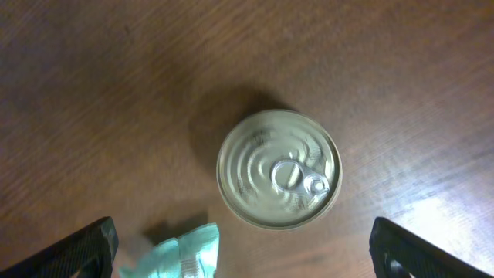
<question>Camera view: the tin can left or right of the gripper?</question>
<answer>Right</answer>
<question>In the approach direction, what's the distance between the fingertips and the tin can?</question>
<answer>0.060 m</answer>
